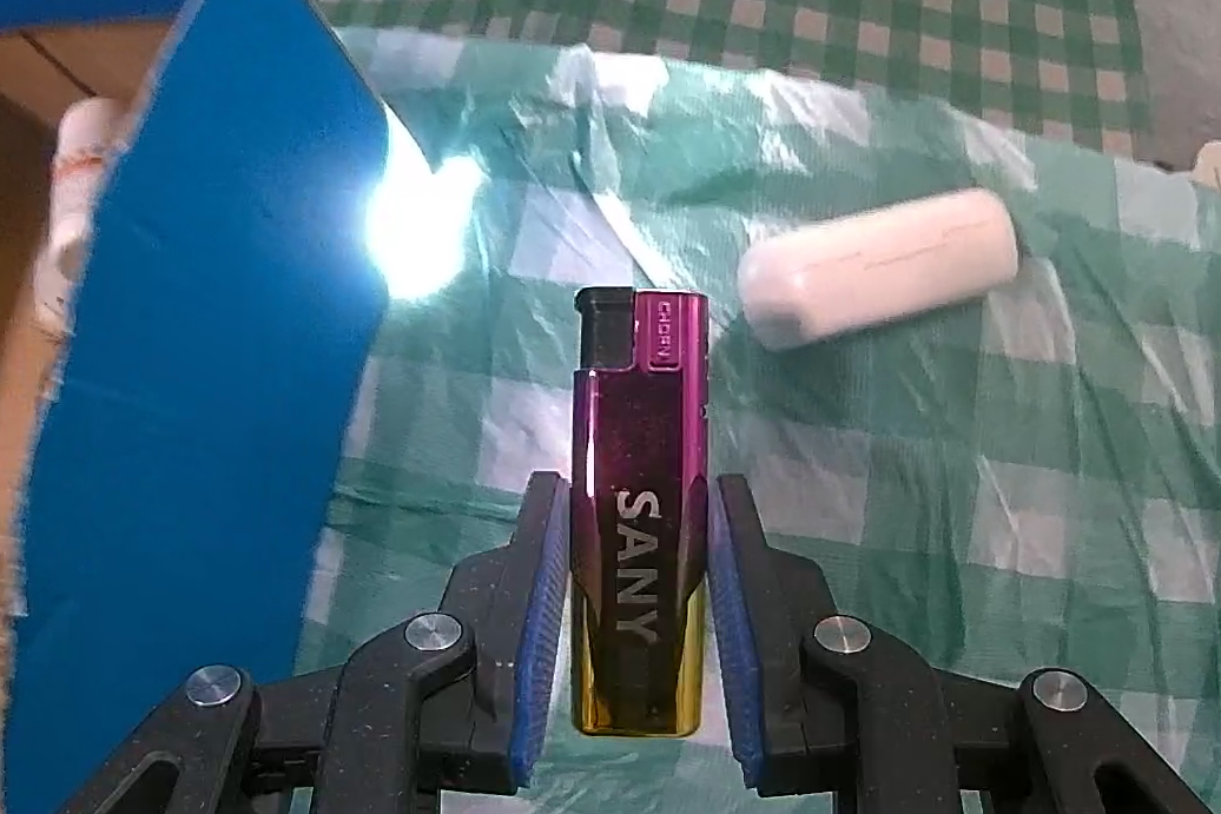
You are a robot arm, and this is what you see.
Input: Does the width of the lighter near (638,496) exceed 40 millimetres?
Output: no
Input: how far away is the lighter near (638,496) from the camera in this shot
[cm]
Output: 10.6
